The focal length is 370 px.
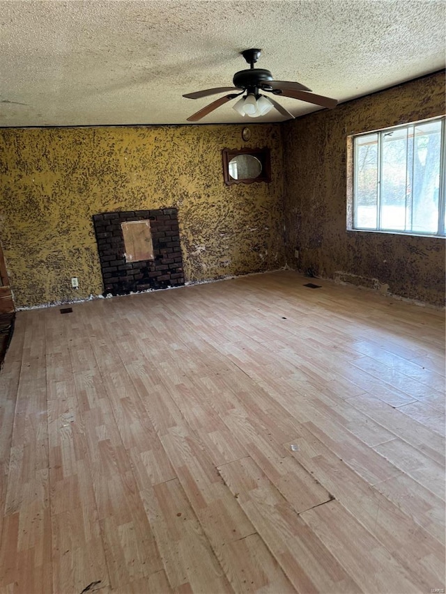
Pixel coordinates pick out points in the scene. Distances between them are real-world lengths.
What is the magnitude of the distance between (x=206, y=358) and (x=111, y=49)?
2.33 m

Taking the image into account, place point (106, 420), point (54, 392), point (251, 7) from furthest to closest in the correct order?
point (54, 392) > point (106, 420) > point (251, 7)

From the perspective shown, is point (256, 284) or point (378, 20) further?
point (256, 284)

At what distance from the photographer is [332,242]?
525 centimetres

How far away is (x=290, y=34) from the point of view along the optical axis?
2.40 m

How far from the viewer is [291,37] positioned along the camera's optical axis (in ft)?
8.04

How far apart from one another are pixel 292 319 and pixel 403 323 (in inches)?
41.9

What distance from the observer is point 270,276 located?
19.9 feet

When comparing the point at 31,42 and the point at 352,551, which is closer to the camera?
the point at 352,551

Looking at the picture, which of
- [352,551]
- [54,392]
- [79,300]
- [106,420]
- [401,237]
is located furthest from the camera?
[79,300]

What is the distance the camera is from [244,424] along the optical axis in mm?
2213

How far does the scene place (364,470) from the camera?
179cm

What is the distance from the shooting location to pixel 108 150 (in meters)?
5.09

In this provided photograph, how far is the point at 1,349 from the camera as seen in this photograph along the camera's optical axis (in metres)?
3.76

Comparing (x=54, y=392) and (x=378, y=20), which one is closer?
(x=378, y=20)

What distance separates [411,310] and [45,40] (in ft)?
12.8

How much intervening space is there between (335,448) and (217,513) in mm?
715

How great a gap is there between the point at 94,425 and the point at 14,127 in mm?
4119

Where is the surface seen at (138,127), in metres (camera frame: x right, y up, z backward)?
(-1.18, 2.35, -5.18)

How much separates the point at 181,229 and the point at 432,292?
136 inches

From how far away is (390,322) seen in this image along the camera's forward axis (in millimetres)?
3664

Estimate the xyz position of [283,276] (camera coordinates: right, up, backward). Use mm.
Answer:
(969, 321, -5926)

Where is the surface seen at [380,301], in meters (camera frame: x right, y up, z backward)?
(1.83, -0.05, -4.34)
